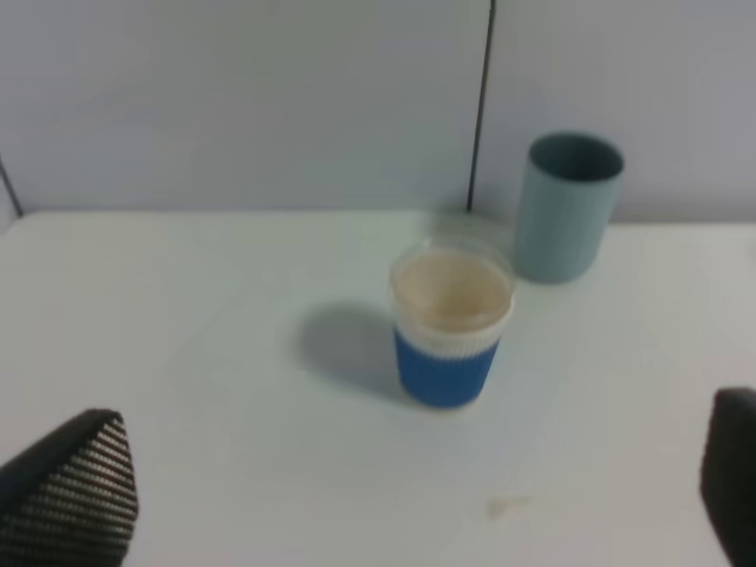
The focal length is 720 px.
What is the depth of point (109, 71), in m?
0.596
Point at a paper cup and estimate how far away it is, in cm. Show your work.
Pixel: (453, 284)
Endpoints: (451, 239), (451, 406)
Span in the image = 406 - 239 = 167 px
Actual span ≈ 11.0 cm
Depth = focal length · actual span / span in the image = 720 · 11.0 / 167 = 47.4 cm
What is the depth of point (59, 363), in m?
0.487
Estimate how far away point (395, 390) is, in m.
0.477
